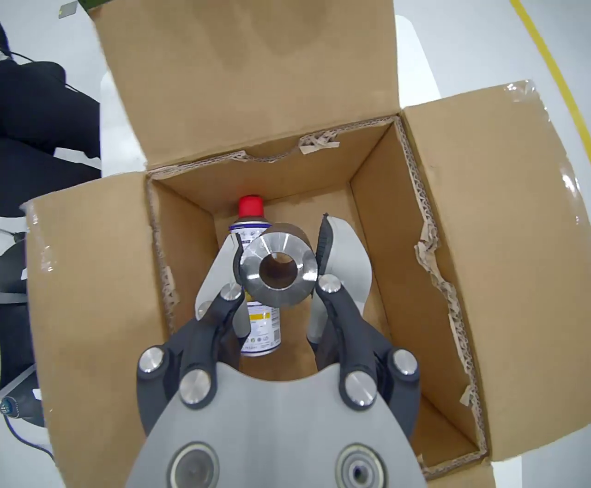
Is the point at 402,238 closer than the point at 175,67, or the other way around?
the point at 175,67

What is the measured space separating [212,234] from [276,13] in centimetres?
25.0

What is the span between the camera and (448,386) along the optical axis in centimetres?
19.3

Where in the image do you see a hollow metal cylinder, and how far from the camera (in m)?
(279, 271), 0.106 m

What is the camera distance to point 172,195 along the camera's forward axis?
0.222 m

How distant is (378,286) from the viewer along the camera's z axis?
322 millimetres

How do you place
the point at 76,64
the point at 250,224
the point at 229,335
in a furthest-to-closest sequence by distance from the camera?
1. the point at 76,64
2. the point at 250,224
3. the point at 229,335

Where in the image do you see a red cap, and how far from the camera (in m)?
(250, 206), 0.290 m

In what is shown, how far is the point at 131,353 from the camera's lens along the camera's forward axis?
167mm

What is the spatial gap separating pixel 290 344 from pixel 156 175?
0.269m

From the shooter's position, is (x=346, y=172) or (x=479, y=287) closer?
(x=479, y=287)

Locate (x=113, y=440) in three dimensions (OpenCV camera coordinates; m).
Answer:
(-0.135, 0.159, 0.159)

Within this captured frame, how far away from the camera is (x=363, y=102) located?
0.588ft

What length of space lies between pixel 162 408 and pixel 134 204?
0.169 meters

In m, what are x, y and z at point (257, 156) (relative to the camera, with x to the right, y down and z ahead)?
(-0.027, -0.075, 0.203)

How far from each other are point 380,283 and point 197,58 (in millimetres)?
321

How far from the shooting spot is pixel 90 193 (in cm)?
18.2

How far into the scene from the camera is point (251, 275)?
101 mm

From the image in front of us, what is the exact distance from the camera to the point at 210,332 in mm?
75
